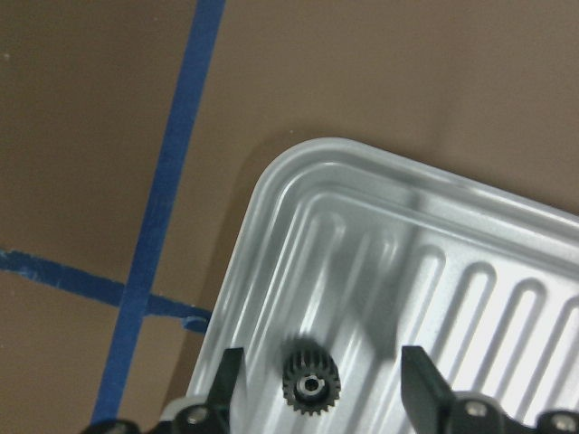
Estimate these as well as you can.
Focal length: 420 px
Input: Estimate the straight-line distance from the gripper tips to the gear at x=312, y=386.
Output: 0.8 centimetres
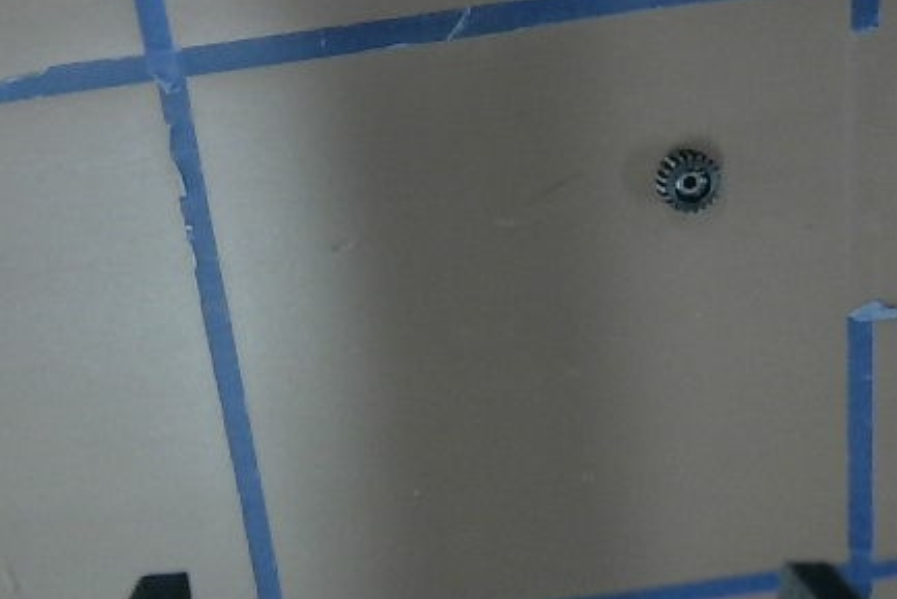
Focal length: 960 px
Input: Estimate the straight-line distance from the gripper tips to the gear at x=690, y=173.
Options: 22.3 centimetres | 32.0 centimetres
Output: 22.3 centimetres
